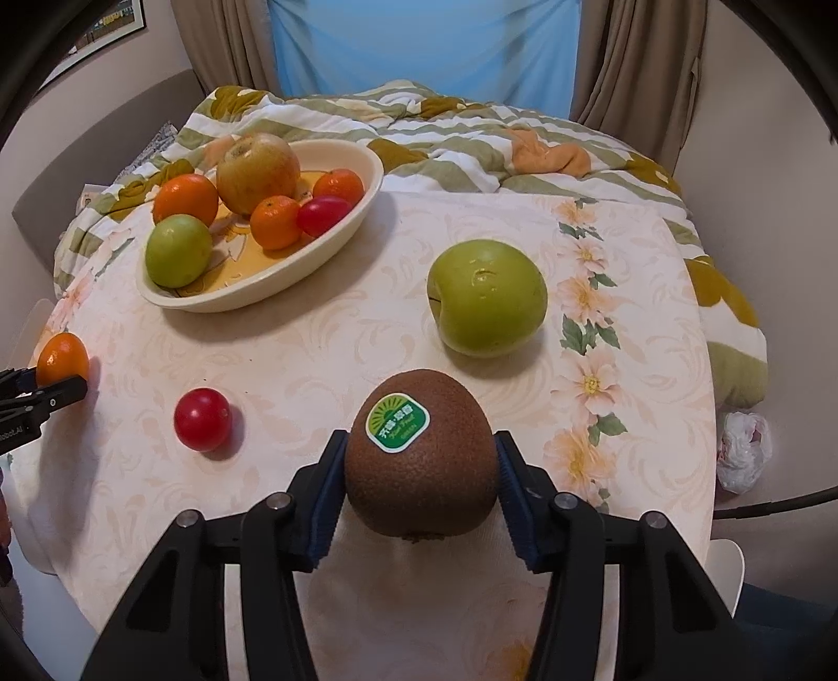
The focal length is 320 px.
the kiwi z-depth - 8.7cm
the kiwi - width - 5.0cm
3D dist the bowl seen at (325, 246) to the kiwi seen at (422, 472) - 12.7cm
